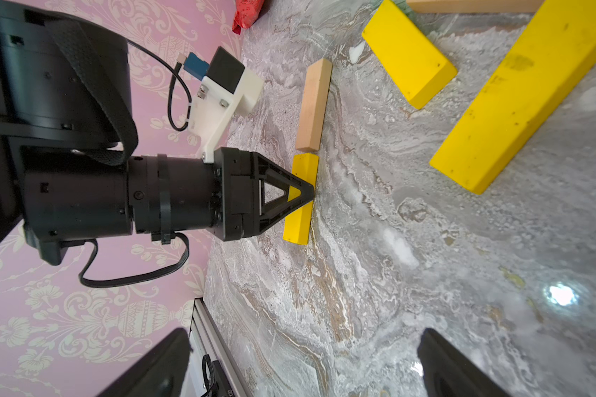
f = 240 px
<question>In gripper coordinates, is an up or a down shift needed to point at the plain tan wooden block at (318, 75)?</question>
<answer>Up</answer>
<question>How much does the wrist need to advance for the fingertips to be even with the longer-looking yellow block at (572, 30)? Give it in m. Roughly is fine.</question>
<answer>0.06 m</answer>
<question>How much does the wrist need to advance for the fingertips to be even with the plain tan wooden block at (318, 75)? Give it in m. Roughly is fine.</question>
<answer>0.22 m</answer>
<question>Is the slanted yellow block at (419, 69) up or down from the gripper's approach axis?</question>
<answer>Up</answer>
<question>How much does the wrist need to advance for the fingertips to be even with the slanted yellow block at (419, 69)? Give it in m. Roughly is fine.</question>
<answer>0.12 m</answer>
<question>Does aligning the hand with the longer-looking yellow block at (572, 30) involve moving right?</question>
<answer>Yes</answer>
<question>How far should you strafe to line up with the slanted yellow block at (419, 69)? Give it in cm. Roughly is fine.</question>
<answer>8 cm to the right</answer>
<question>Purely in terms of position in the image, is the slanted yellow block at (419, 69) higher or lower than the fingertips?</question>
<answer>Higher</answer>
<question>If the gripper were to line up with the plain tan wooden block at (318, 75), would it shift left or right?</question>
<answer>Right</answer>
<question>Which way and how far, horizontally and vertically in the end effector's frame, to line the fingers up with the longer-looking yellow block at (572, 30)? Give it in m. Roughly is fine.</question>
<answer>0.12 m to the right / 0.11 m up</answer>
